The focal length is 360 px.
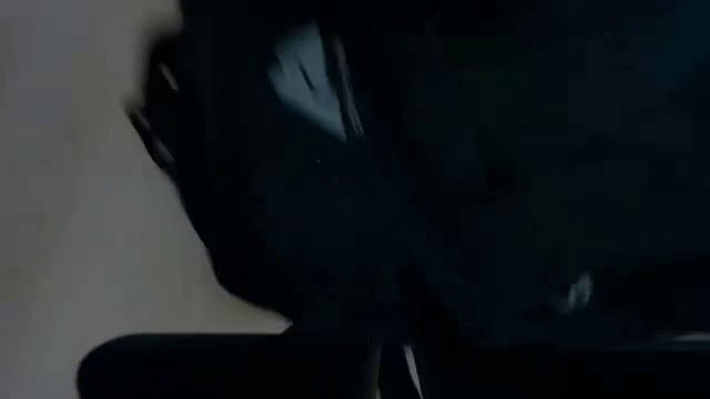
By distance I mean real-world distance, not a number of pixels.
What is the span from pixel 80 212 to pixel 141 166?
3.9 cm

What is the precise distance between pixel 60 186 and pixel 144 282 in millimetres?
70

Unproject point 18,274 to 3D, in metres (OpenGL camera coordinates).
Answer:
(-0.176, -0.038, -0.184)

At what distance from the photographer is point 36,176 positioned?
19.4cm

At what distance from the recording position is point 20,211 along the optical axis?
19.0 centimetres

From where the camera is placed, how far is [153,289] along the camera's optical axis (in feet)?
0.658

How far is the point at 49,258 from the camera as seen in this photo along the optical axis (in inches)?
7.46

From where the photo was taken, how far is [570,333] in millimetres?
244

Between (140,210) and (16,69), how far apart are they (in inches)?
4.08

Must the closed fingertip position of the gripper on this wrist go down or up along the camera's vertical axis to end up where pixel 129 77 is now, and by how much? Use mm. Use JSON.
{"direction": "up", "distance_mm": 94}

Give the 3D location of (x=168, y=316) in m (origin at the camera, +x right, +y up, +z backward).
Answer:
(-0.107, -0.064, -0.200)

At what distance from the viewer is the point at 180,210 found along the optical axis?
0.715ft

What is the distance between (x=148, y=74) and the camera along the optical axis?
220mm

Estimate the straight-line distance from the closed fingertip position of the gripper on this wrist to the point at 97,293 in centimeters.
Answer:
17.6

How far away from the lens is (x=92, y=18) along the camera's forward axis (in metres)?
0.216

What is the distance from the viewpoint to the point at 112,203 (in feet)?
0.663

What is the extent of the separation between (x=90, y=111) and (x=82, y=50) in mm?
39

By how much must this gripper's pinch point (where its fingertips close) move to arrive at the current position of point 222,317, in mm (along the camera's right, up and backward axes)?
(-92, -51, -105)

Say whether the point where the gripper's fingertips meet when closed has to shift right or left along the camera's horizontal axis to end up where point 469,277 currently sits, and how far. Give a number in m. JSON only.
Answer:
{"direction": "right", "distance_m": 0.062}

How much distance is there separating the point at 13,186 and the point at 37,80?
62mm

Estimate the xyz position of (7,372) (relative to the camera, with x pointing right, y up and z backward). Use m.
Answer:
(-0.168, -0.082, -0.171)

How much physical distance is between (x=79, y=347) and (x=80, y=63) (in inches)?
6.30
